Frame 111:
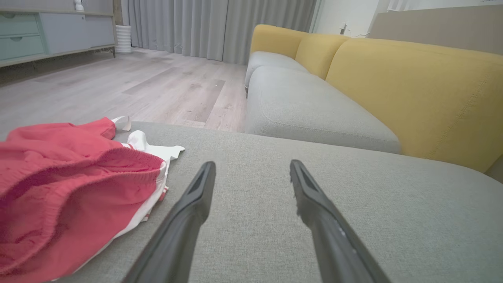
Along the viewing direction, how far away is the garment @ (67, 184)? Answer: 0.16 m.
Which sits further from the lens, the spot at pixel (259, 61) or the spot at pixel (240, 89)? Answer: The spot at pixel (240, 89).
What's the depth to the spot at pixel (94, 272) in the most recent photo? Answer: 0.17 m.
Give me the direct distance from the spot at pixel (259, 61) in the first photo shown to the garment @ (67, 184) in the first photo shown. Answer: 1.91 m.
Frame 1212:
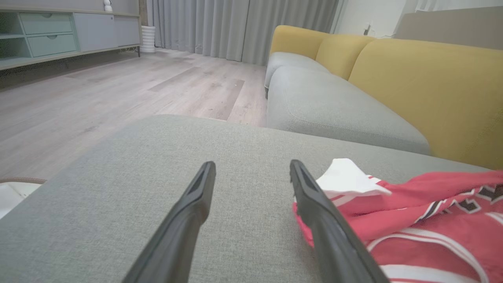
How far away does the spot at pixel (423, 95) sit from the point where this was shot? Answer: 0.80 m.
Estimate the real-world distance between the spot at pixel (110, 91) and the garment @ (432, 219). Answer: 1.87 m.
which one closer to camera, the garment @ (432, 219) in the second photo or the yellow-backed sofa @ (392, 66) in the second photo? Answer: The garment.
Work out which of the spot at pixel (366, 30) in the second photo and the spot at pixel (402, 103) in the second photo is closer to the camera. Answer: The spot at pixel (402, 103) in the second photo.
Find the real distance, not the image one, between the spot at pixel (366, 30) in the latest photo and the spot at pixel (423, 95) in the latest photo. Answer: 1.66 m.
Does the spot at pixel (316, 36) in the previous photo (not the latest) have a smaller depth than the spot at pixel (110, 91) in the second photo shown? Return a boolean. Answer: False
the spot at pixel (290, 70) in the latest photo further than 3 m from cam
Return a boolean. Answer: False
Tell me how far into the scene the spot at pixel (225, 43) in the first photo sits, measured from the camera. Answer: 3.43 m.
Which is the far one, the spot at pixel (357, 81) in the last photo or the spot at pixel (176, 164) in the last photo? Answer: The spot at pixel (357, 81) in the last photo.
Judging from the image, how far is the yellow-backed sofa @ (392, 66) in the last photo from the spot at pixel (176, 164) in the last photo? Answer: 1.27 m.
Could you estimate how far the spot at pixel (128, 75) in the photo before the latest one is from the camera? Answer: 1.95 m.
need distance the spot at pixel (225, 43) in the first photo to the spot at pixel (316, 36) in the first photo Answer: 1.95 m.
